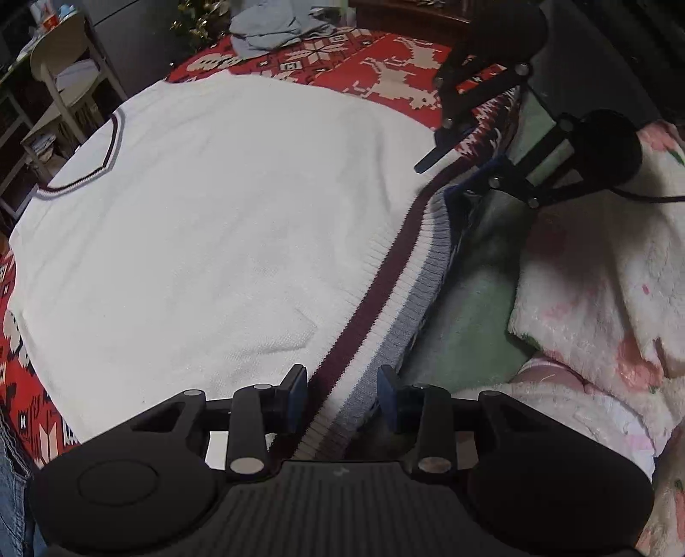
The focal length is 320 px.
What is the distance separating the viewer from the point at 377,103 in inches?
12.39

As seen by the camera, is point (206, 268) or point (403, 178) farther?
point (403, 178)

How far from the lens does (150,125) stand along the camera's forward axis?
33.2 centimetres

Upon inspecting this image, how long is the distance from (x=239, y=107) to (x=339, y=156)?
0.16m

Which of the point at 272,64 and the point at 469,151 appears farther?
the point at 272,64

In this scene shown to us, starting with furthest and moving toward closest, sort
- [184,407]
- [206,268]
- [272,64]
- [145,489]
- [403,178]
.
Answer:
[272,64] → [403,178] → [206,268] → [184,407] → [145,489]

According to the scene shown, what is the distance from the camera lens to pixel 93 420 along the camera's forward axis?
0.18m

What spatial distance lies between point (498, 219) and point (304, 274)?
19.9 centimetres

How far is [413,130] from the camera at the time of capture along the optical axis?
28.5 cm

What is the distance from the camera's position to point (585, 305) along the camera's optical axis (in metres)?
0.19

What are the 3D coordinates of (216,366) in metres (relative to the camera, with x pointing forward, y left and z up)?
(0.198, 0.084, -0.046)

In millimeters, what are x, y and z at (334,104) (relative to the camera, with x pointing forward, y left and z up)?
(306, 9, 215)

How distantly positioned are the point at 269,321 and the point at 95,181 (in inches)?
13.02

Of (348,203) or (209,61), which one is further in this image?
(209,61)

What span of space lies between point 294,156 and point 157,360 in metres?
0.21

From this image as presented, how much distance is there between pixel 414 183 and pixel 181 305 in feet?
0.69

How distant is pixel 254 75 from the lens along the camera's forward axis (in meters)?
0.36

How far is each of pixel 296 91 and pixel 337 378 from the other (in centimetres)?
33.2

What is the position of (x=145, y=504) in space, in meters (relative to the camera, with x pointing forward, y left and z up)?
(0.041, 0.036, -0.038)

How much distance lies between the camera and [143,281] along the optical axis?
0.23 metres

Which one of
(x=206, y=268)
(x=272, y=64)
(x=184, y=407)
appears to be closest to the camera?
(x=184, y=407)

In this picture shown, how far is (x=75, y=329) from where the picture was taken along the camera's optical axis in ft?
0.70

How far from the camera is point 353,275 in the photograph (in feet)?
0.72
